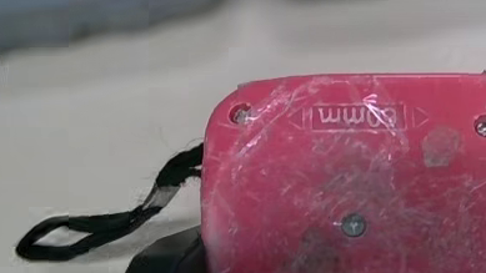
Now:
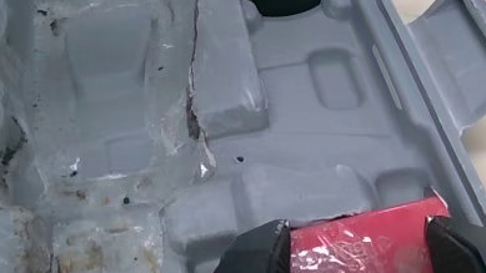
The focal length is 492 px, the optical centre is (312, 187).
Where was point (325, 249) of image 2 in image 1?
moved
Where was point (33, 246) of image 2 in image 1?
out of view
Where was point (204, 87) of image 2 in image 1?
out of view
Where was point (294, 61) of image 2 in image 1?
out of view
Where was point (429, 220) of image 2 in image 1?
on the gripper
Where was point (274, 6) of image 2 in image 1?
out of view
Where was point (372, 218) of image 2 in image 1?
moved
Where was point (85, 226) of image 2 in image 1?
out of view
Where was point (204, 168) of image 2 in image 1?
out of view
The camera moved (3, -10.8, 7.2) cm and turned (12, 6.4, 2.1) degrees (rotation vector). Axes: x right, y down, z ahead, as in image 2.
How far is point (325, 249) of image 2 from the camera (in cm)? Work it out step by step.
Same point in image 1: it moved, so can't triangulate
Depth ≈ 10.0 cm
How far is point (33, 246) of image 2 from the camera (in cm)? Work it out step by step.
Same point in image 1: out of view, so can't triangulate
Depth ≈ 11.6 cm
